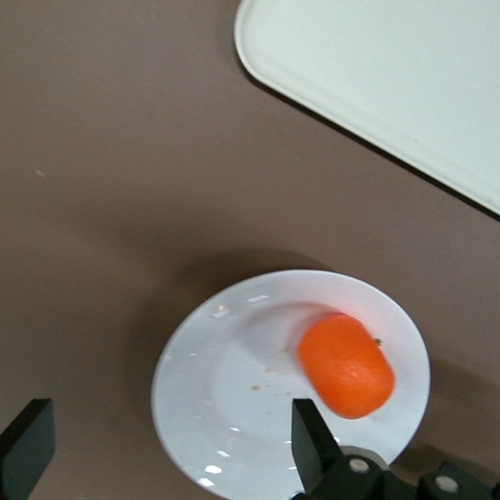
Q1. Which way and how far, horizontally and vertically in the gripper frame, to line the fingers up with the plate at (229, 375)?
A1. Right by 3.5 centimetres; down by 5.3 centimetres

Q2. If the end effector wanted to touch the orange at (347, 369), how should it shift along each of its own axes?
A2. Right by 11.4 centimetres; down by 2.8 centimetres; forward by 11.6 centimetres

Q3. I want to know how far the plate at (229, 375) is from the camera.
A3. Approximately 33.4 centimetres

